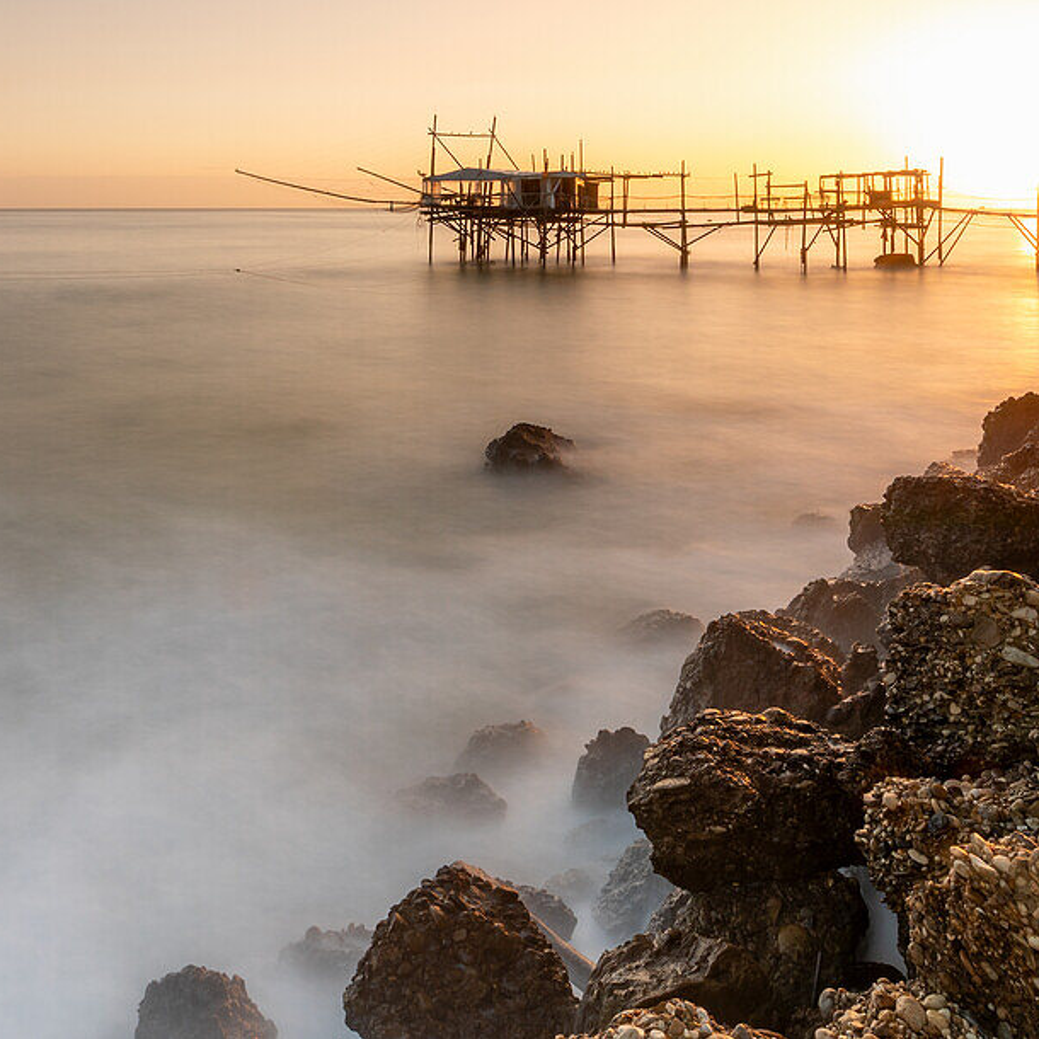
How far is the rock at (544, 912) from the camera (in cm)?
516.4
